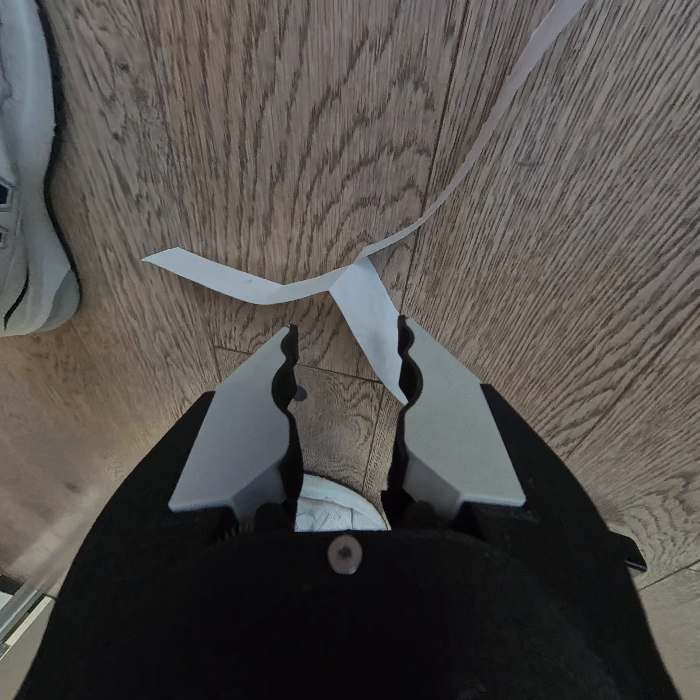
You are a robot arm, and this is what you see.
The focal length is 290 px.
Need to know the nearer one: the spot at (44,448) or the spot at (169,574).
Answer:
It looks like the spot at (169,574) is nearer.
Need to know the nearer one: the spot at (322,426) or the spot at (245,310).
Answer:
It looks like the spot at (245,310) is nearer.
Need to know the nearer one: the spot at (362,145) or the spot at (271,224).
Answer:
It looks like the spot at (362,145) is nearer.
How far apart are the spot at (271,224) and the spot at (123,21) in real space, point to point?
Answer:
About 122 mm, straight-line.
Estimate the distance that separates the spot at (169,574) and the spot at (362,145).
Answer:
Just about 197 mm.
